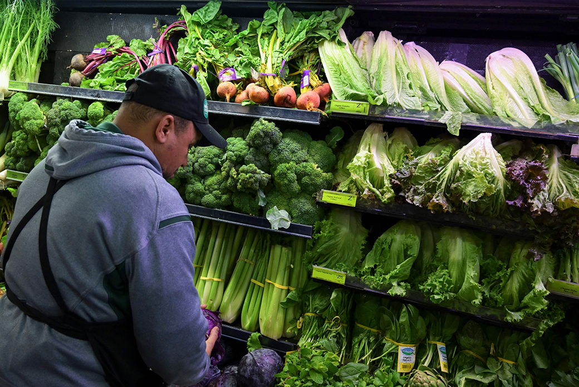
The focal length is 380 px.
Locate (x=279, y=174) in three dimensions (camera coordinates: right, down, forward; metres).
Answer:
(-0.07, -0.12, 2.44)

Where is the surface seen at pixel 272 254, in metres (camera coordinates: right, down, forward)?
(-0.12, 0.43, 2.70)

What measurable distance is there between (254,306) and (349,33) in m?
2.12

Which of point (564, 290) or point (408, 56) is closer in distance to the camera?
point (564, 290)

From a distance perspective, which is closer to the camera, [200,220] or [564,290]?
[564,290]

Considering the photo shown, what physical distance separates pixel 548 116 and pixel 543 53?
0.91m

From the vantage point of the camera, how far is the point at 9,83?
339 cm

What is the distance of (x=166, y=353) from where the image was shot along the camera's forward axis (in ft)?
4.19

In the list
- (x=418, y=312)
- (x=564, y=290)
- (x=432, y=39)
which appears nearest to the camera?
(x=564, y=290)

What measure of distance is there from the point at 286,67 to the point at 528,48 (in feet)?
5.32

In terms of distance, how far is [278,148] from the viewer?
247cm

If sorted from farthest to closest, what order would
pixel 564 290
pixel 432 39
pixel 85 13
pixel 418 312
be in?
pixel 85 13, pixel 432 39, pixel 418 312, pixel 564 290

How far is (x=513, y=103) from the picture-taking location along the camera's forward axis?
215cm

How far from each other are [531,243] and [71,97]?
3.54m

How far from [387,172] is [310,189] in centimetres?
50

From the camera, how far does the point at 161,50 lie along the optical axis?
3188 millimetres

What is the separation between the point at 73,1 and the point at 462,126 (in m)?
3.70

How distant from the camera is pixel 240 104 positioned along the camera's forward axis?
2.48 meters

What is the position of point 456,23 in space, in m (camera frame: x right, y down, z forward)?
(1.14, -1.17, 2.60)

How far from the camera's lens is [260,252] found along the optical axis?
2801mm

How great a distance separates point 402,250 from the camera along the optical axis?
2.27 m

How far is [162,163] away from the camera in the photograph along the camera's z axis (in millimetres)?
1454
